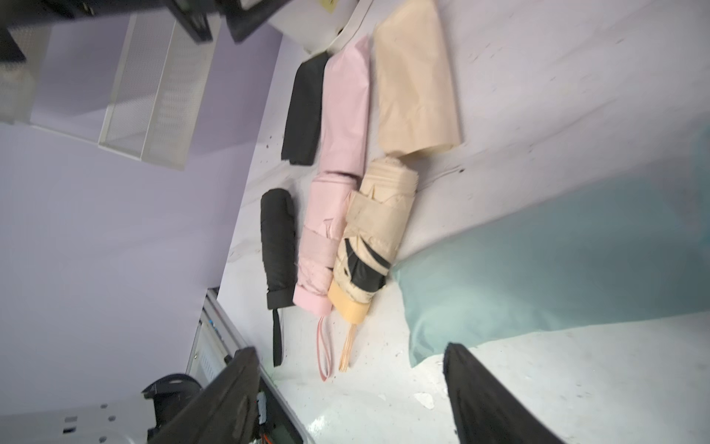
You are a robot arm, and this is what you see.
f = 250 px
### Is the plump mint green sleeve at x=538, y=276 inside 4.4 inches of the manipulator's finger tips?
No.

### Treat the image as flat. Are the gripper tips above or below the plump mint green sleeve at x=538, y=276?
Below.

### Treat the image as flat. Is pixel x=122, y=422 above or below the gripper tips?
Below.

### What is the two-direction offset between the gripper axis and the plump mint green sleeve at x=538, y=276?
Right: 5.3 inches and down: 1.0 inches.

